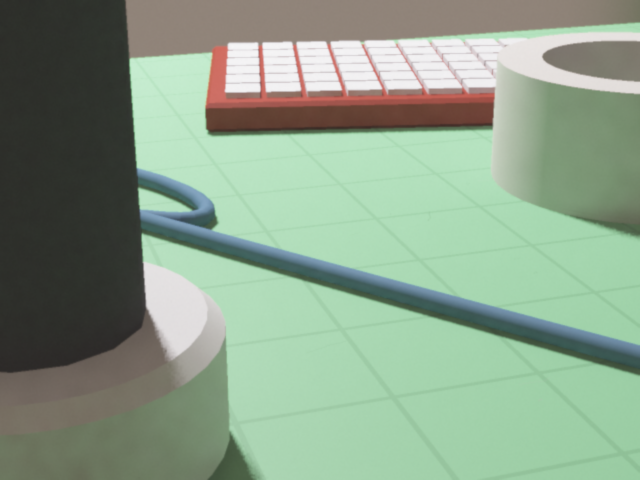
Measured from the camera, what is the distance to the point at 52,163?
0.214 metres

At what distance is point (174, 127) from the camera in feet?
1.721

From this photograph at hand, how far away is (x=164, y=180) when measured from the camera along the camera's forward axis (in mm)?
433

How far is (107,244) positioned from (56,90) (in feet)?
0.114

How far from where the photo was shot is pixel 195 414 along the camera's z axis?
236mm

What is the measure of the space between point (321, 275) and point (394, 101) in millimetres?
183

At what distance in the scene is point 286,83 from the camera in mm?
533

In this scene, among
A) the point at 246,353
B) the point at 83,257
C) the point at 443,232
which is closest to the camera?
the point at 83,257

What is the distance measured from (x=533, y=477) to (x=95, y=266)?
10.9cm

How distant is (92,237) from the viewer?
225 mm

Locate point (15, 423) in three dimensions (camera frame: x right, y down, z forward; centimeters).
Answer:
(-5.8, 3.5, 21.3)

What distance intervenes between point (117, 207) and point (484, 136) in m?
0.304

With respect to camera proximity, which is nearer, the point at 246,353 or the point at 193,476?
the point at 193,476

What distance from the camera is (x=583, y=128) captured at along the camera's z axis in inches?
15.66

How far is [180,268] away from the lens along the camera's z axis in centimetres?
36.6

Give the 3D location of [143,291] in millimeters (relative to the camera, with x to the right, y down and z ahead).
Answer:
(-40, 12, 251)

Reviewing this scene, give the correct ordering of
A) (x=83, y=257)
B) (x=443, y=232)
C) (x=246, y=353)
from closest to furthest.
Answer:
(x=83, y=257), (x=246, y=353), (x=443, y=232)

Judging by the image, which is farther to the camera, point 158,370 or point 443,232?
point 443,232

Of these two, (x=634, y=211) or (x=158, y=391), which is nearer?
(x=158, y=391)

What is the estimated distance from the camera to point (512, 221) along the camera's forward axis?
1.331 ft

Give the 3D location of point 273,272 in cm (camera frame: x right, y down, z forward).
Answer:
(-1.5, 1.1, 36.3)

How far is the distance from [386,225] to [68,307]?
0.193 meters
